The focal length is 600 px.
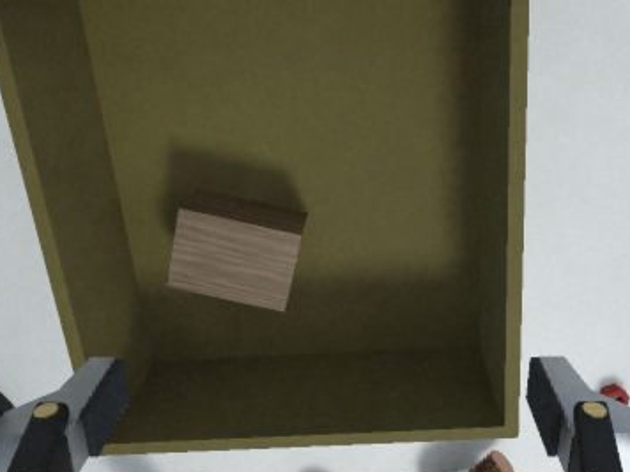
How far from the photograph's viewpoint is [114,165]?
11.17 inches

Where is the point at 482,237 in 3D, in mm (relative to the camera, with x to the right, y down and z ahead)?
(77, 1, 274)

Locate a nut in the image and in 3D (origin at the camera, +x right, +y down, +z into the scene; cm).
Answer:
(616,391), at (15.5, 8.0, 30.5)

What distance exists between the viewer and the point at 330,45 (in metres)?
0.254

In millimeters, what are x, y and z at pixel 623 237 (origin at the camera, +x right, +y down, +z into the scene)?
(148, 1, 280)

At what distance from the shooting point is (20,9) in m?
0.215

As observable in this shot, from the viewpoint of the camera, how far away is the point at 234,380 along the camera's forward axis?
11.83 inches

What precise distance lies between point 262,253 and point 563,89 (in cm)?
15.1

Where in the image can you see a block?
(236,248)

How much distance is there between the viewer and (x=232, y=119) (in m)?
0.271

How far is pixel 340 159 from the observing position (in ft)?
0.898

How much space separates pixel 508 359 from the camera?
0.779 feet

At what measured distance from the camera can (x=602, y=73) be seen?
25.1 cm

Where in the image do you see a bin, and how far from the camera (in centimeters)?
(296, 128), 27.0 centimeters
